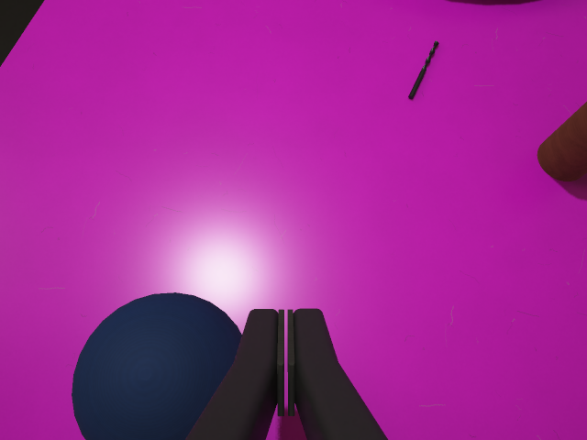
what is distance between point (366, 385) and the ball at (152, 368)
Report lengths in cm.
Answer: 10.7 cm
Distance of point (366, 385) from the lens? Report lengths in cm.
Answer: 21.4 cm
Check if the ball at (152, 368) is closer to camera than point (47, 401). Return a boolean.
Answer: true
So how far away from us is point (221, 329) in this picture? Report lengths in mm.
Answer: 168 mm
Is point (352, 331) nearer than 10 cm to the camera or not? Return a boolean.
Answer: false
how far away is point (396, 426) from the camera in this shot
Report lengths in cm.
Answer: 20.8 cm
